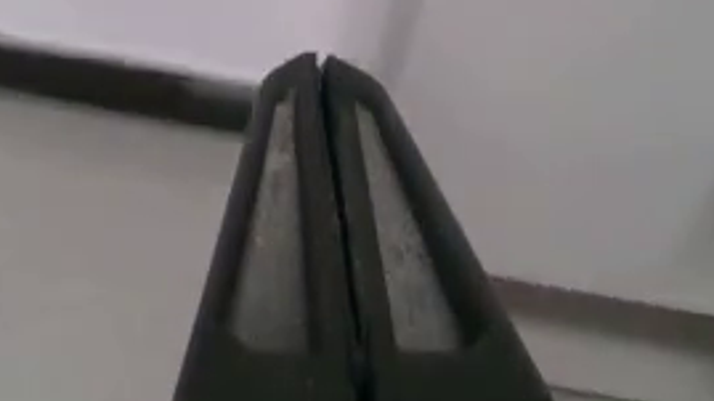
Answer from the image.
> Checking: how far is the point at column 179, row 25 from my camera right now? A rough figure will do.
30 inches
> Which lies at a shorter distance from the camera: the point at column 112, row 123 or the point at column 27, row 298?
The point at column 27, row 298
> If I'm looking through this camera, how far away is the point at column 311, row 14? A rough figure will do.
30 inches
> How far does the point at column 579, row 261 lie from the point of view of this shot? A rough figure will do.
24 inches
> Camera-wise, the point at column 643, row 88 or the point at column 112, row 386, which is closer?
The point at column 643, row 88
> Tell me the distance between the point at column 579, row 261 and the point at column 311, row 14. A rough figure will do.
12 inches
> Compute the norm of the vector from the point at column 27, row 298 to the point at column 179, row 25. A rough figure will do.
11 inches
